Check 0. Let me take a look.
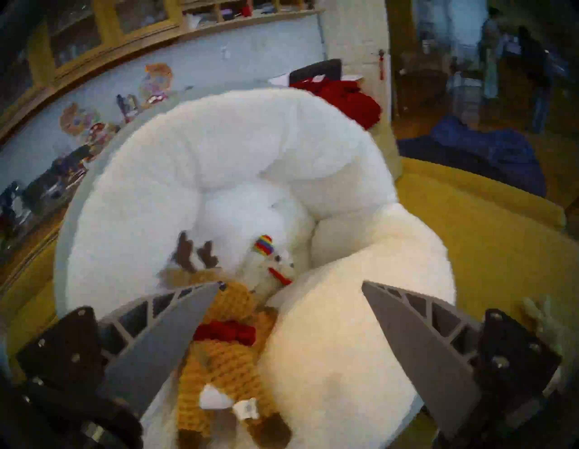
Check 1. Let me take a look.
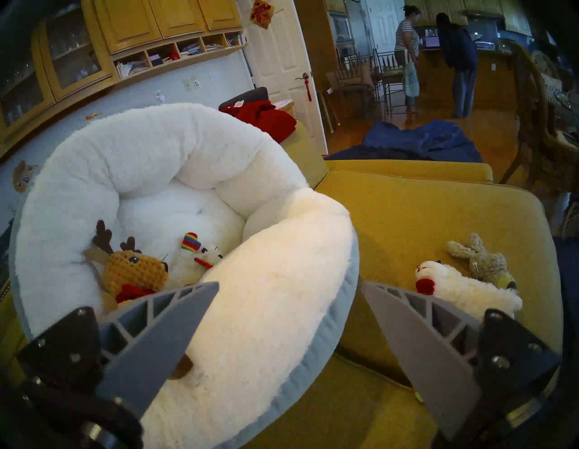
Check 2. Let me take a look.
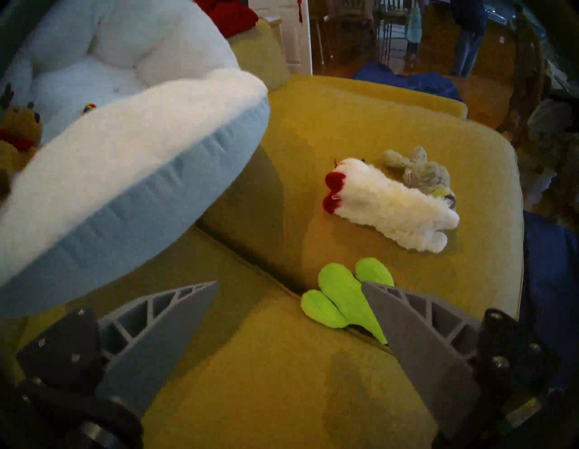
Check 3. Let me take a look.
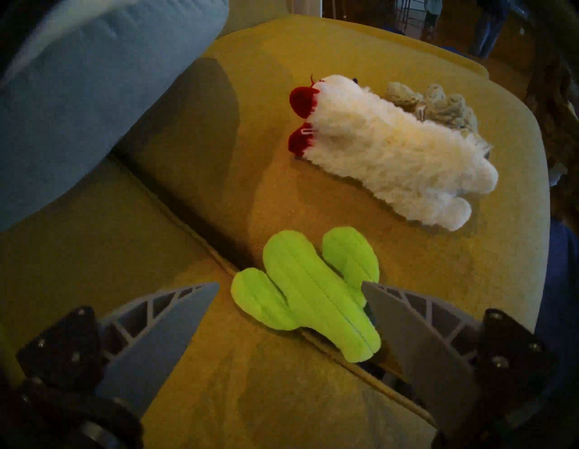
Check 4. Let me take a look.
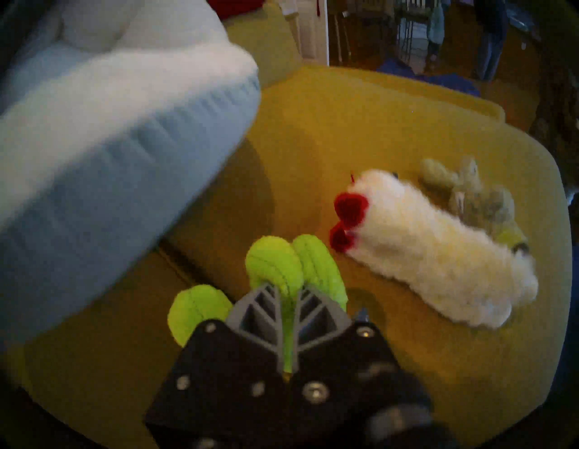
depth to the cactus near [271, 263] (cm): 11.2
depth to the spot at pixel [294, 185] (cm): 26.3
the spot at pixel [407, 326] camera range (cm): 16.6
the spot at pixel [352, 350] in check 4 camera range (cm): 6.8
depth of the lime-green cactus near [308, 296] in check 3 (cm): 14.4
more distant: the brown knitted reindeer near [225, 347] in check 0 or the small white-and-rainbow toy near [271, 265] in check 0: small white-and-rainbow toy
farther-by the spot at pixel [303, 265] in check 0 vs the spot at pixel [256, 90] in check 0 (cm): 21.0
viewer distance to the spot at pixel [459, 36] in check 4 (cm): 213.0
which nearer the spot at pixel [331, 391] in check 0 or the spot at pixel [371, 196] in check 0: spot at pixel [331, 391] in check 0
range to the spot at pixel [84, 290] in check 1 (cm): 18.5
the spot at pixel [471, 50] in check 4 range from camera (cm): 218.1
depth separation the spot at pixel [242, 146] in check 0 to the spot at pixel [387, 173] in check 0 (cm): 16.6
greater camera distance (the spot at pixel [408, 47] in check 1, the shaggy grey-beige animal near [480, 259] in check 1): spot at pixel [408, 47] in check 1
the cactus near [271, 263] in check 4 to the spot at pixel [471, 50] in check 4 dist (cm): 397.8
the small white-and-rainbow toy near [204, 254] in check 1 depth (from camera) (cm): 36.2
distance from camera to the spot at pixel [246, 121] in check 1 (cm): 66.5
